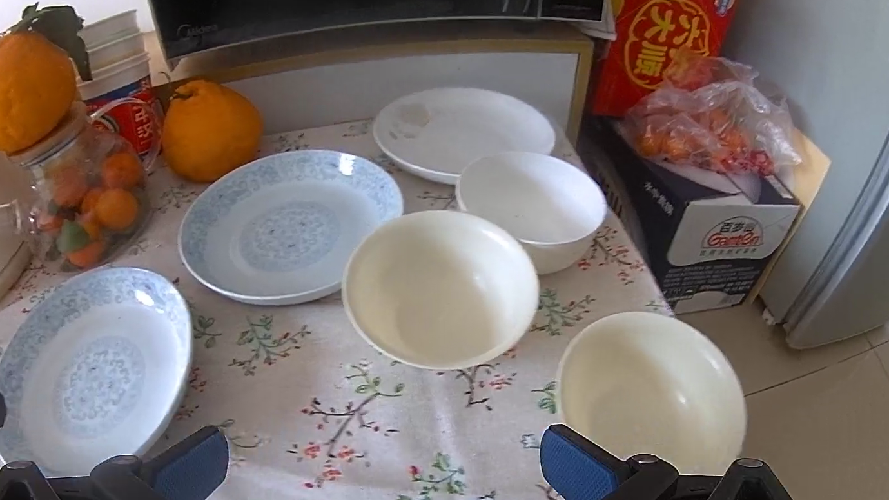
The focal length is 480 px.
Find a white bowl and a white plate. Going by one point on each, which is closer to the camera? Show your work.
White bowl: at (441, 290), depth ≈ 32.7 cm
White plate: at (434, 133), depth ≈ 46.4 cm
Compare the depths: 32.7 < 46.4
Answer: white bowl
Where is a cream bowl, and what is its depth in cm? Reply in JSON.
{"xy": [541, 200], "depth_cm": 37.1}
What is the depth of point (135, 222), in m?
0.380
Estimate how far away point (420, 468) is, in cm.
25.6
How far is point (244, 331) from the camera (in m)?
0.322
